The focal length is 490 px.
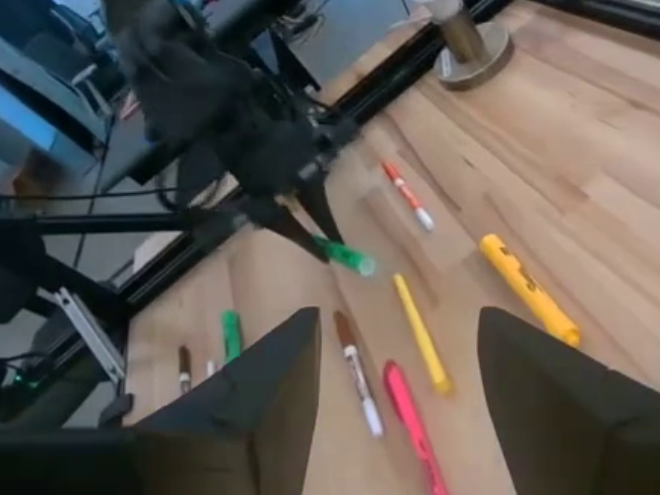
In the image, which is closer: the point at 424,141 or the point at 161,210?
the point at 424,141

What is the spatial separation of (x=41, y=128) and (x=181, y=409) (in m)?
5.807

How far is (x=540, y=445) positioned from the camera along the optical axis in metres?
0.077

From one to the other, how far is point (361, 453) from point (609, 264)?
238 mm

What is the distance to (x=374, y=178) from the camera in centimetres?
59.3

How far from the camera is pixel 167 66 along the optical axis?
1.169ft

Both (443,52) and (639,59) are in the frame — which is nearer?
(639,59)

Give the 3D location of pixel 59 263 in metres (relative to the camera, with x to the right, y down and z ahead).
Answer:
(-0.369, 0.022, 0.693)

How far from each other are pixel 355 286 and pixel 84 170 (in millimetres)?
5045

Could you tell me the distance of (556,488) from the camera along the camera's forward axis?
73 millimetres

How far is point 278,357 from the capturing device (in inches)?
3.09

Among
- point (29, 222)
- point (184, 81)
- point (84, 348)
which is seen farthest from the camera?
point (84, 348)

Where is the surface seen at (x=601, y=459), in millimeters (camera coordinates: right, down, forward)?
(35, 27, 62)

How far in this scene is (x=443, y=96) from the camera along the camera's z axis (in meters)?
0.602

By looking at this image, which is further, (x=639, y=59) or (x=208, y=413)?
(x=639, y=59)

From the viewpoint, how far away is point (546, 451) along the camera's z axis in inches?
2.95

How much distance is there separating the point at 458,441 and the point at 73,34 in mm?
5296

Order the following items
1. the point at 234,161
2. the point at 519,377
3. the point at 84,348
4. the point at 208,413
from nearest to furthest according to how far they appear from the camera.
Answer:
1. the point at 208,413
2. the point at 519,377
3. the point at 234,161
4. the point at 84,348

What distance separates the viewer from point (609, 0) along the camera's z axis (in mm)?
499

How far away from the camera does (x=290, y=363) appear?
76 millimetres

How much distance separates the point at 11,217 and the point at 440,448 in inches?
23.09

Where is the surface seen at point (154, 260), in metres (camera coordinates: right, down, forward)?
(-0.274, 0.020, 0.786)

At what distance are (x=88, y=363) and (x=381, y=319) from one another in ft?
1.758
